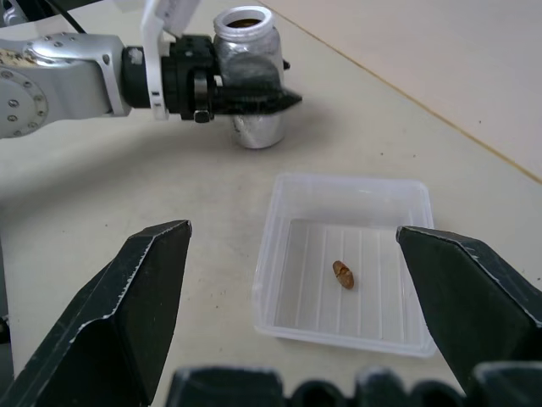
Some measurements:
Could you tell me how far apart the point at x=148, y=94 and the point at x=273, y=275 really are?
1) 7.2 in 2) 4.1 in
1
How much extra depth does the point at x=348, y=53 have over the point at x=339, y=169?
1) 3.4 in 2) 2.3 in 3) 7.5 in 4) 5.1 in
4
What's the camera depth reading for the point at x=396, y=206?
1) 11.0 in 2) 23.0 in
1
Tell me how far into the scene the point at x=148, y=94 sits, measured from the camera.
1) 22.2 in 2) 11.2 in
2
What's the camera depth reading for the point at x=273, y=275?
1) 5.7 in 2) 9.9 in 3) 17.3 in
2
